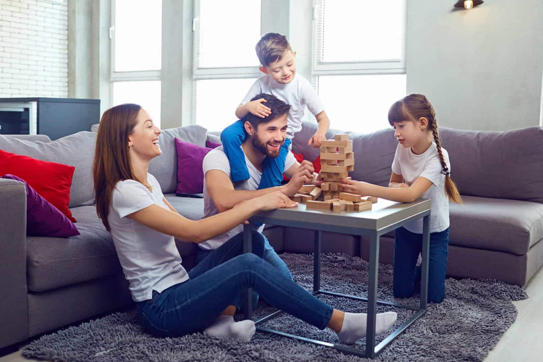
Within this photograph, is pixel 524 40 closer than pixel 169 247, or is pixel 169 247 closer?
pixel 169 247

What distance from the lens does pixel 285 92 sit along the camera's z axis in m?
2.88

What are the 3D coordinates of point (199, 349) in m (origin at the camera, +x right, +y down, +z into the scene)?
(-0.26, 0.61, 2.00)

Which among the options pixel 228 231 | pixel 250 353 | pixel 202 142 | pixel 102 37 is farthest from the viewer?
pixel 102 37

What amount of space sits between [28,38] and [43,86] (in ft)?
1.97

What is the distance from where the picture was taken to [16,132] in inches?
215

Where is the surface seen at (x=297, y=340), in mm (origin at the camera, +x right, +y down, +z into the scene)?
(100, 621, 2147)

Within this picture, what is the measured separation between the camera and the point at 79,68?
22.8 feet

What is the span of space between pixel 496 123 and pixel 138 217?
3.24 metres

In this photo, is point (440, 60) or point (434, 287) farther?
point (440, 60)

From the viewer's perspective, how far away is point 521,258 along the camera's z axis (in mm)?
2946

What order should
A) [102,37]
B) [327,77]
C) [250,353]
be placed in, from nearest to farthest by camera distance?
[250,353], [327,77], [102,37]

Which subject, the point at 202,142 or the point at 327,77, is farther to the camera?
the point at 327,77

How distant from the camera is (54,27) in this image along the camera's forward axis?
272 inches

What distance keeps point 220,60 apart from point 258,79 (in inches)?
125

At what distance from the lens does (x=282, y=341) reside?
2.14 m

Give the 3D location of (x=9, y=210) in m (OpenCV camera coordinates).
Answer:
(-0.95, 0.11, 1.99)

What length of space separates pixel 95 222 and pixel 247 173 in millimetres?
873

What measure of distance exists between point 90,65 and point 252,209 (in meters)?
5.75

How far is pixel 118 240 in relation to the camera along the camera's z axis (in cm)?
205

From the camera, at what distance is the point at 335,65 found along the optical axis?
509cm

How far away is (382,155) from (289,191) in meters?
1.86

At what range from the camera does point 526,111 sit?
4.14 metres
